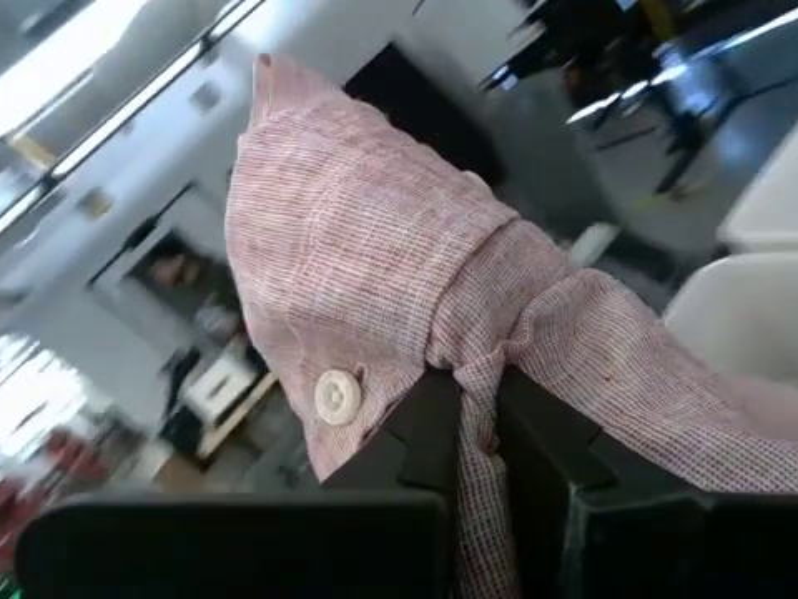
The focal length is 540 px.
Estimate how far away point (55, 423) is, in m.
3.422
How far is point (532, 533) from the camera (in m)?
0.077
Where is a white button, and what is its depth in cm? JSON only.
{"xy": [333, 395], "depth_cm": 10.6}
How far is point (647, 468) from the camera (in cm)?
6.5
